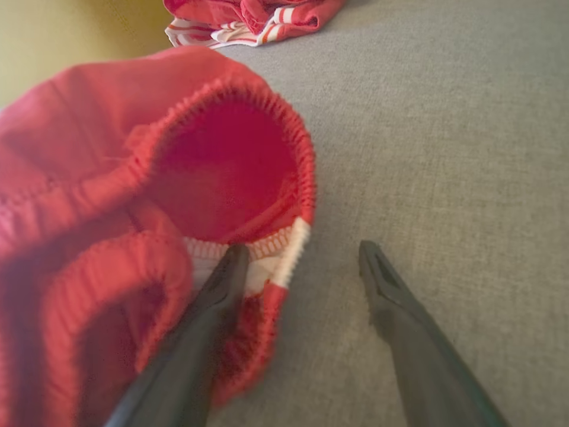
How far into the scene is the spot at (288, 311), counting from the camera?
[1] 5 centimetres
[2] 11 centimetres
=> 2
how far the spot at (362, 237) from the spot at (427, 24)
[1] 18 centimetres
[2] 35 centimetres
=> 1
distance camera the spot at (470, 31)
[1] 35 centimetres
[2] 18 centimetres
=> 2
The spot at (362, 237) or the spot at (79, 287), farther from camera?
[1] the spot at (79, 287)
[2] the spot at (362, 237)
=> 2
Depth estimate for the spot at (294, 78), please.
[1] 43 centimetres
[2] 20 centimetres
=> 2
Roughly how far is the spot at (79, 287) from the spot at (470, 31) in the actual scene?
[1] 25 centimetres
[2] 73 centimetres
[3] 43 centimetres
=> 1
Tell me how far into the scene the spot at (427, 24) sits, measured from the camera.
[1] 20 centimetres
[2] 33 centimetres
=> 1
I'd like the distance from the camera to the spot at (377, 280).
[1] 8 centimetres
[2] 27 centimetres
[3] 5 centimetres
[4] 15 centimetres
=> 1
